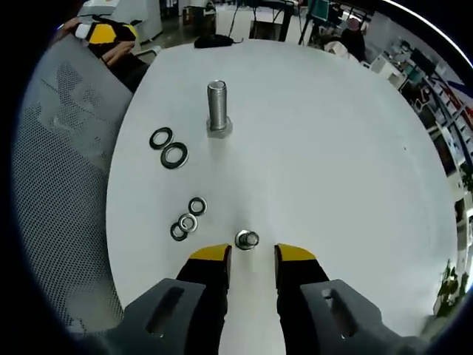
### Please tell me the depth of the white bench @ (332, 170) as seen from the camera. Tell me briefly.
185 millimeters or so.

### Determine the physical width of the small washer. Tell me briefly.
roughly 24 millimeters

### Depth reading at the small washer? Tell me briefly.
Estimated at 139 millimeters.

